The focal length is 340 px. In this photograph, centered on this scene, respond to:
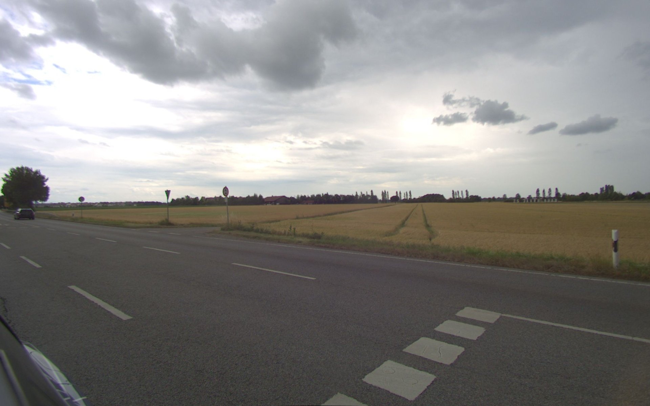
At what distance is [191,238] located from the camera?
17387 mm

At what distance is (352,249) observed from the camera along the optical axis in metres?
12.2

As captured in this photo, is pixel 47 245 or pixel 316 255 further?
pixel 47 245

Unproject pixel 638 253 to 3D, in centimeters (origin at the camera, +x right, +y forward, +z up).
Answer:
(1035, 1097, -162)

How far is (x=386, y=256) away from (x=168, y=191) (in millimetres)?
21715

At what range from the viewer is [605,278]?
7.00 meters

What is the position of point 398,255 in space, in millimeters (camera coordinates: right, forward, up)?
(2491, 10671, -1646)

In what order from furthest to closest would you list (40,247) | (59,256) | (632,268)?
(40,247) → (59,256) → (632,268)

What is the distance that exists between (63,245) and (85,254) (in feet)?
12.8

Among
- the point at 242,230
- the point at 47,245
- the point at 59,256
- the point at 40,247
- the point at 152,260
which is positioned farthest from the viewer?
the point at 242,230

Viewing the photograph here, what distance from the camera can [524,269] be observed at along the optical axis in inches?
315

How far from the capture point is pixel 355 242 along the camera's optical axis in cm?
1379

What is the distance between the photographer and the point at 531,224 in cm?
2965

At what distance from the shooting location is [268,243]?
48.6 feet

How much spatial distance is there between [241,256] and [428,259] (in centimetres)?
555

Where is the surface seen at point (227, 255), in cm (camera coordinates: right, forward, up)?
(-285, 1041, -162)

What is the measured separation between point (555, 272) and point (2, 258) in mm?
14939

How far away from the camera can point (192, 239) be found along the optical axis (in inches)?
642

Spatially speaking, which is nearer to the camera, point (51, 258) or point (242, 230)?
point (51, 258)

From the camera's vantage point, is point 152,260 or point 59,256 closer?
point 152,260

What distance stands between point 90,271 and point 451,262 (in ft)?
29.6

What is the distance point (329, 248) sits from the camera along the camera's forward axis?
1288 centimetres

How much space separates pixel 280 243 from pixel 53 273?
27.7 ft
